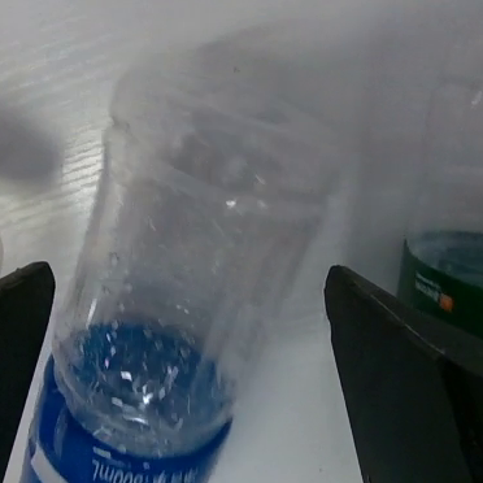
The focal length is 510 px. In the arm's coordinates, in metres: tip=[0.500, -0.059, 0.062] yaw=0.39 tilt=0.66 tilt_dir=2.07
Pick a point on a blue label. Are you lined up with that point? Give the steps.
Blue label: at (81, 482)
Where the gripper would land if it went straight down: (200, 240)
Offset right in the image ≈ -0.028 m
Offset up in the image ≈ -0.055 m
Image right, in the arm's axes = (cos(yaw), sin(yaw)) = (cos(0.39), sin(0.39)) = (0.925, 0.380)
Image up, in the arm's axes = (-sin(yaw), cos(yaw)) = (-0.380, 0.925)
Move = offset right · image right + offset up · image up = -0.028 · (0.925, 0.380) + (-0.055) · (-0.380, 0.925) = (-0.005, -0.062) m
New position = tip + move = (0.500, -0.059) + (-0.005, -0.062) = (0.495, -0.121) m
Length of the move = √((-0.005)² + (-0.062)²) = 0.062 m
Lined up (within 0.02 m)? 0.062 ≥ 0.02, so no
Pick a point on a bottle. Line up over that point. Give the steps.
Bottle: at (218, 173)
Where the gripper would land if it went straight down: (200, 240)
Offset right in the image ≈ 0.006 m
Offset up in the image ≈ 0.026 m
Image right, in the arm's axes = (cos(yaw), sin(yaw)) = (cos(0.39), sin(0.39)) = (0.925, 0.380)
Image up, in the arm's axes = (-sin(yaw), cos(yaw)) = (-0.380, 0.925)
Move = offset right · image right + offset up · image up = 0.006 · (0.925, 0.380) + 0.026 · (-0.380, 0.925) = (-0.004, 0.026) m
New position = tip + move = (0.500, -0.059) + (-0.004, 0.026) = (0.496, -0.033) m
Length of the move = √((-0.004)² + 0.026²) = 0.026 m
Lined up before moving (within 0.02 m)? 0.026 ≥ 0.02, so no
